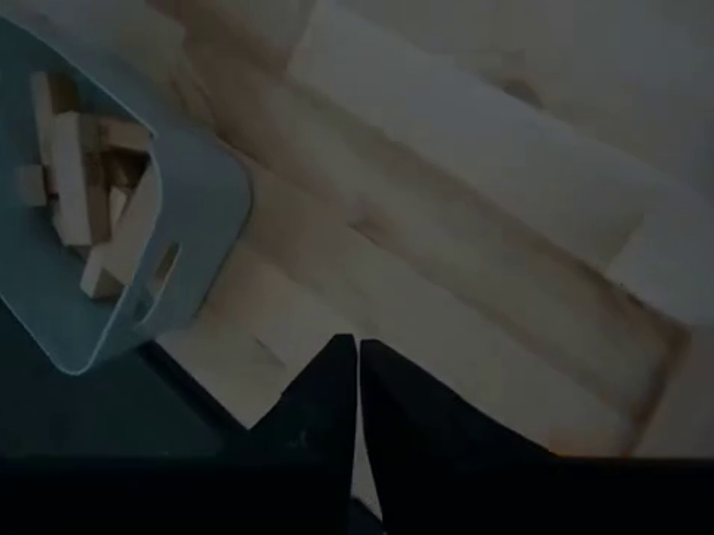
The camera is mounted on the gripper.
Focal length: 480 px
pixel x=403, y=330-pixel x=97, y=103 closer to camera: pixel x=403, y=330
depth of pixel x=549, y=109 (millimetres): 216
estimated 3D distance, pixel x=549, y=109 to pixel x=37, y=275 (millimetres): 308
